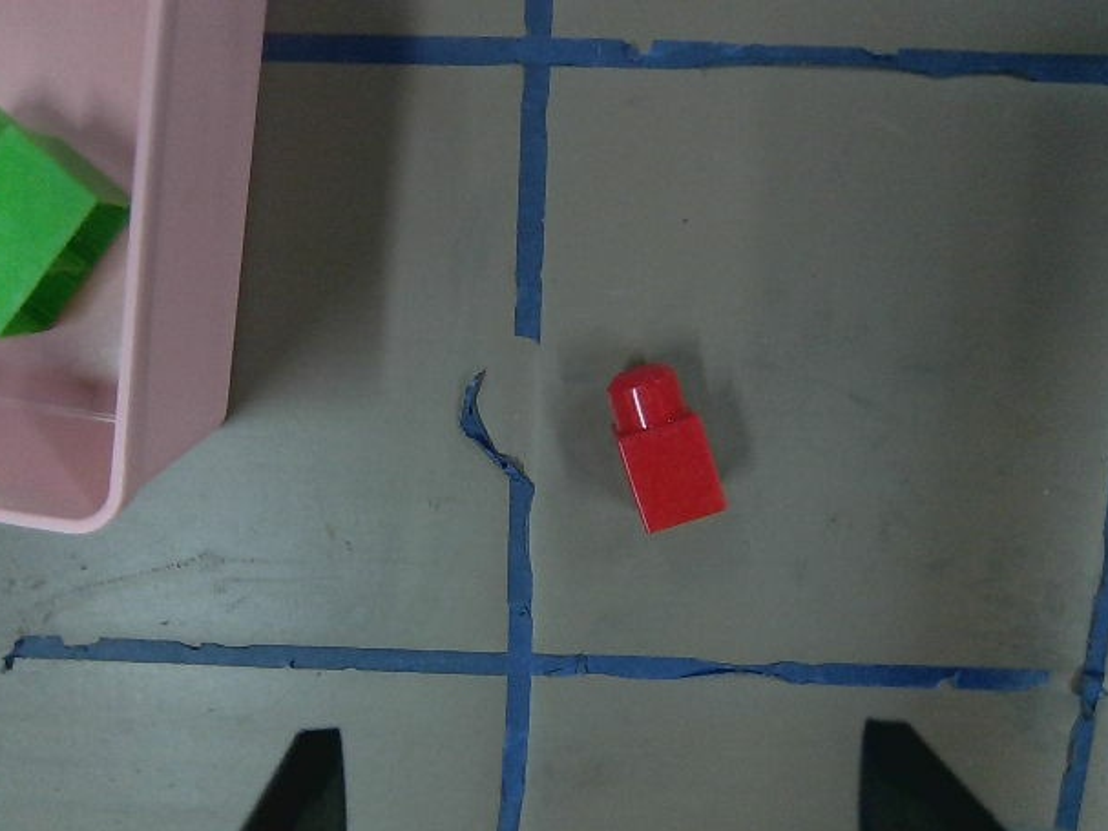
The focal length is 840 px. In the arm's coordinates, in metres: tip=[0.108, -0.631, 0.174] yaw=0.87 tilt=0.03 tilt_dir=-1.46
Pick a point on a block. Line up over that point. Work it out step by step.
Block: at (33, 214)
Spot straight below the gripper: (574, 533)
Gap right in the picture ≈ -0.183 m
Gap up in the picture ≈ 0.122 m
Picture right, in the arm's axes = (cos(yaw), sin(yaw)) = (cos(0.87), sin(0.87)) = (0.645, 0.764)
Picture up, in the arm's axes = (-sin(yaw), cos(yaw)) = (-0.764, 0.645)
Move = gap right · picture right + gap up · picture up = -0.183 · (0.645, 0.764) + 0.122 · (-0.764, 0.645) = (-0.211, -0.061) m
Target = tip + move = (0.108, -0.631) + (-0.211, -0.061) = (-0.103, -0.692) m
Length of the move = √((-0.211)² + (-0.061)²) = 0.220 m
Already lined up (within 0.02 m)? 0.220 ≥ 0.02, so no
